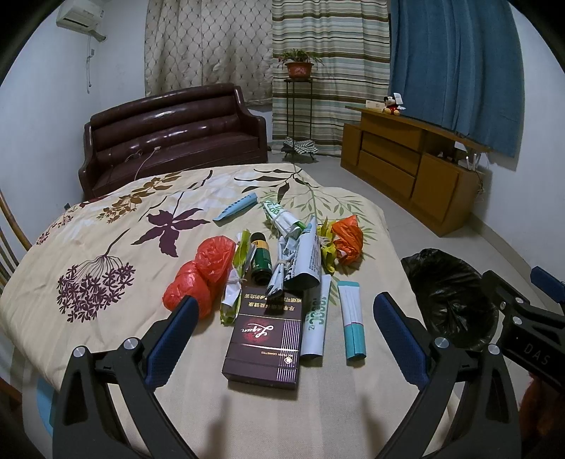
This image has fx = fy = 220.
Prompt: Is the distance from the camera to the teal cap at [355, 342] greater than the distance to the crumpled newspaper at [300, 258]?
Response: no

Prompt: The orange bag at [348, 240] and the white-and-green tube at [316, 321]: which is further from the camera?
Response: orange bag

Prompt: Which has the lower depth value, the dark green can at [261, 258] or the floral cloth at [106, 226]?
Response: dark green can

